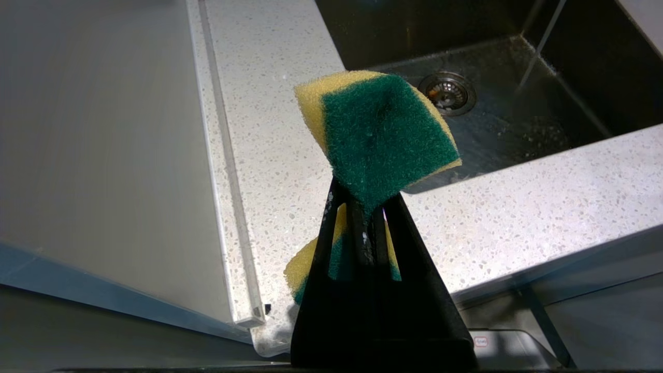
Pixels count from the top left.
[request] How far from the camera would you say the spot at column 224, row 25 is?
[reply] 45.8 centimetres.
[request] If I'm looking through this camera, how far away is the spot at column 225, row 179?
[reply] 30.5 centimetres.
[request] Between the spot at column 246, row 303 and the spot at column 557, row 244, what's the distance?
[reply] 27.7 centimetres.
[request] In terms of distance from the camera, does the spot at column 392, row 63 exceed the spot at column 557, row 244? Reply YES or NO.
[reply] YES.
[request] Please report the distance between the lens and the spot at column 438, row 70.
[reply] 71.6 centimetres.
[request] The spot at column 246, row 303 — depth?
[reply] 26.3 centimetres.
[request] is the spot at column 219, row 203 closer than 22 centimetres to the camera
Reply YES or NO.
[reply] NO.
